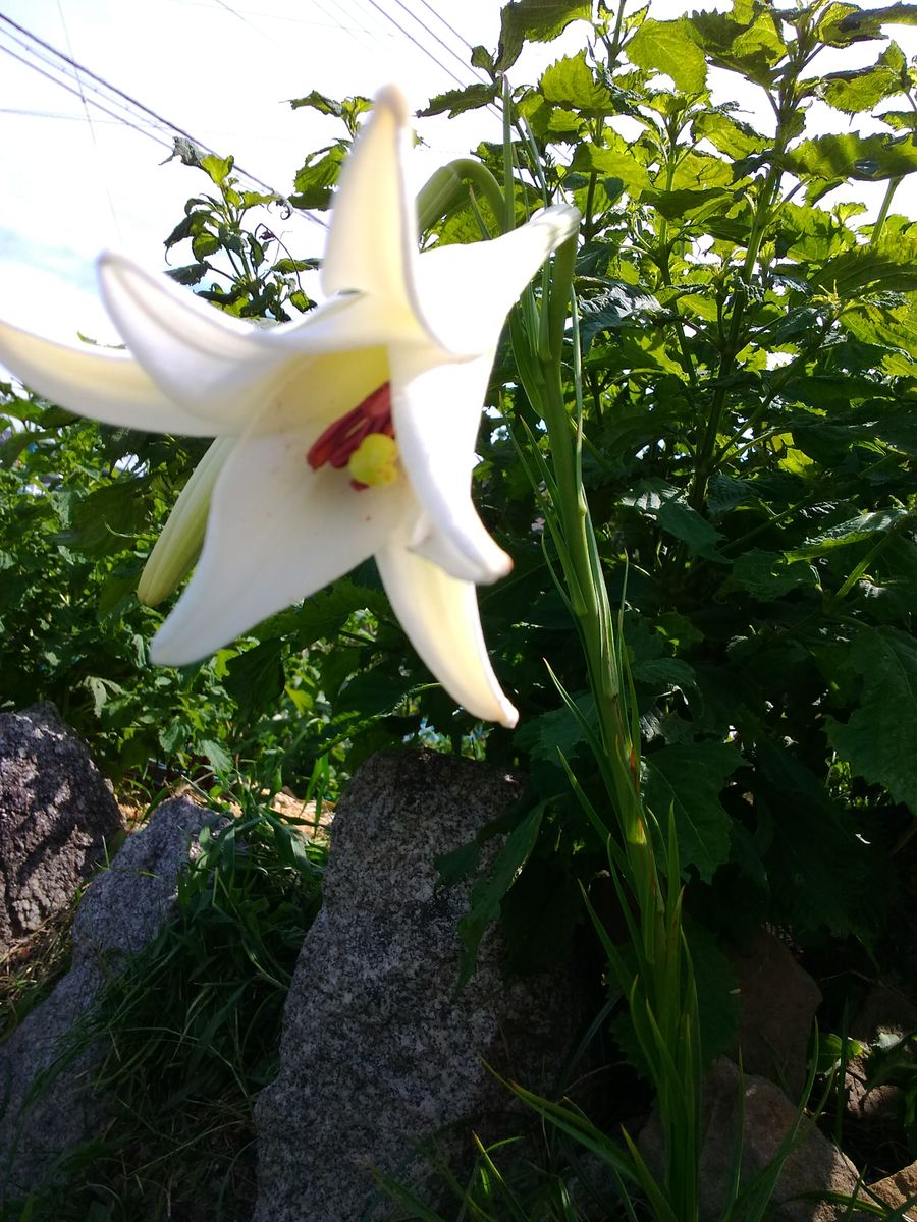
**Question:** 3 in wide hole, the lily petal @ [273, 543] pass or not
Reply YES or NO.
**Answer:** YES

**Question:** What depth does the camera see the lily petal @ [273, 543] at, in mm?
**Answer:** roughly 413 mm

